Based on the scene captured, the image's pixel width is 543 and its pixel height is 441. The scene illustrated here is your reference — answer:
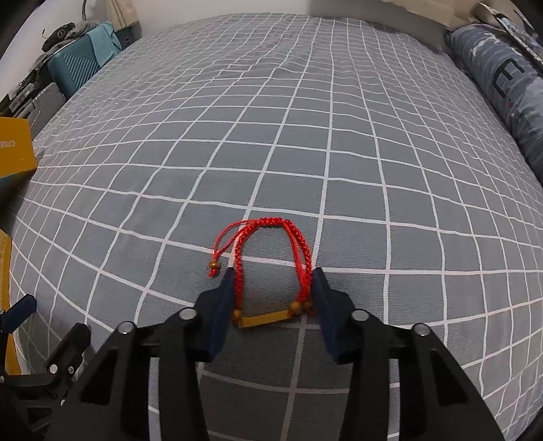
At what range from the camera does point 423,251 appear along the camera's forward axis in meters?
0.13

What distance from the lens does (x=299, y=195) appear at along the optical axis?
0.511 feet

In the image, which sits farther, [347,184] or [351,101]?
[351,101]

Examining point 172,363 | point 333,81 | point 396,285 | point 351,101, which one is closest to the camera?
point 172,363

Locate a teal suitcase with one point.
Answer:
(79, 67)

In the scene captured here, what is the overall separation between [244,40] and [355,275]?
65.9 centimetres

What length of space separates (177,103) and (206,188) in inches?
7.62

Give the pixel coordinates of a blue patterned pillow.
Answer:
(507, 96)

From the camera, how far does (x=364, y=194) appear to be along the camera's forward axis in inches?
6.13

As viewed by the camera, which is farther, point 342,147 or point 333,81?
point 333,81

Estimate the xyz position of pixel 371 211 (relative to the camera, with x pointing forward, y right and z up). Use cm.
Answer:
(14.6, 7.4, 0.7)

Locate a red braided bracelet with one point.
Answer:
(271, 266)

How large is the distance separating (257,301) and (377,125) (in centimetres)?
23.3

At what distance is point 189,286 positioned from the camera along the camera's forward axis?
118 millimetres

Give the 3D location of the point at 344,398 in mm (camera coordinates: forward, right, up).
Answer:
(80, 38, -95)

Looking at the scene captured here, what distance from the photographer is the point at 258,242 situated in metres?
0.13

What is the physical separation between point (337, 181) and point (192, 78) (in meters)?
0.34

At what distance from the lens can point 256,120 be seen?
0.22 m

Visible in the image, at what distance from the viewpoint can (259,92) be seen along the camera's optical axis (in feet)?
0.85

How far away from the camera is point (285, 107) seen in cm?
23.2
